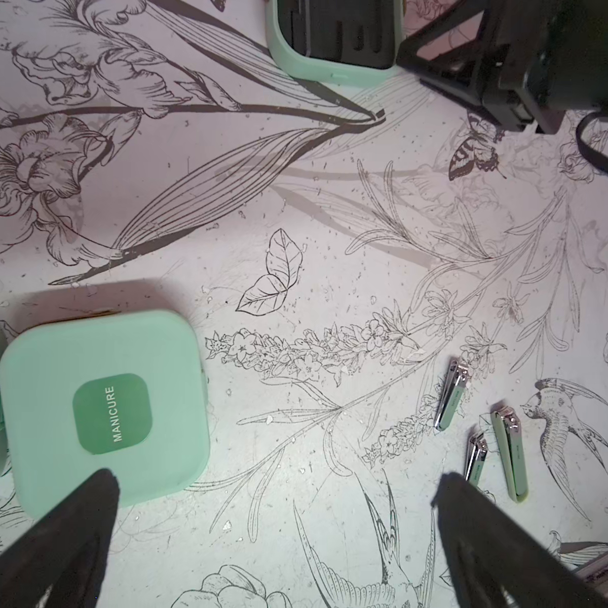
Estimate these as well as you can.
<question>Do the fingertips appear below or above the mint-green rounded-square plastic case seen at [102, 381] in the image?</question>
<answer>below</answer>
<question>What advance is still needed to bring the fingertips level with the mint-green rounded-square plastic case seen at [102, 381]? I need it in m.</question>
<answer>about 0.094m</answer>
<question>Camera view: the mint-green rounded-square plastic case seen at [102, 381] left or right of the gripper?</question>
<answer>left</answer>
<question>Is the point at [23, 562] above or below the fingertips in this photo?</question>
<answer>below</answer>
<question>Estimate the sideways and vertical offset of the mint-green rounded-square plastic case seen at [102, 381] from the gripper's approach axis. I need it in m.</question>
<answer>0.103m to the left, 0.041m down</answer>
